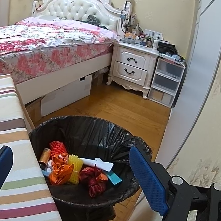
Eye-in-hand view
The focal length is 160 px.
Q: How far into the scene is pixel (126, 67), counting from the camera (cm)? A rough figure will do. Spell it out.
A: One hundred eighty-two centimetres
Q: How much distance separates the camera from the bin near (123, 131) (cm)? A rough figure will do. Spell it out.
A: Forty-two centimetres
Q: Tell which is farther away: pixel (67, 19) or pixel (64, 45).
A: Pixel (67, 19)
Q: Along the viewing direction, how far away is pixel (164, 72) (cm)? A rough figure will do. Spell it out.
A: One hundred seventy-three centimetres
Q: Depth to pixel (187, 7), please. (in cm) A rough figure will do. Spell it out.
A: One hundred fifty-seven centimetres
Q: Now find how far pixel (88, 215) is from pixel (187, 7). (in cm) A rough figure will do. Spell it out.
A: Two hundred twenty-three centimetres
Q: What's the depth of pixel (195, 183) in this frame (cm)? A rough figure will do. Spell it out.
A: Twenty-four centimetres
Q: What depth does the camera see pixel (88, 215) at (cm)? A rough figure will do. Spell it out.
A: Twenty-eight centimetres
